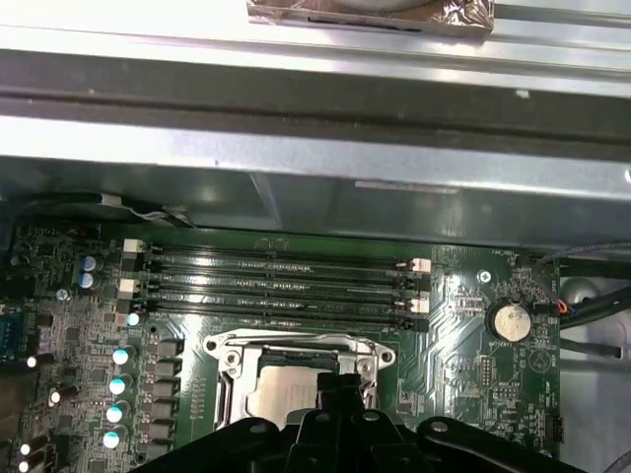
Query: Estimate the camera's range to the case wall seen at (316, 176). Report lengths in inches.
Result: roughly 2.7 inches
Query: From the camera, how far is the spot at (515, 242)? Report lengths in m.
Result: roughly 0.200 metres
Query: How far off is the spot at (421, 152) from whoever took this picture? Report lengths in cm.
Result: roughly 6.8 centimetres
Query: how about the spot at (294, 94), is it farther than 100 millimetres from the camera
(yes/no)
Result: no
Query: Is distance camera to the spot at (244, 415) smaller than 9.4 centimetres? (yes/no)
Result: no
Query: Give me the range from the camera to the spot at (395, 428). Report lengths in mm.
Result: roughly 107 millimetres
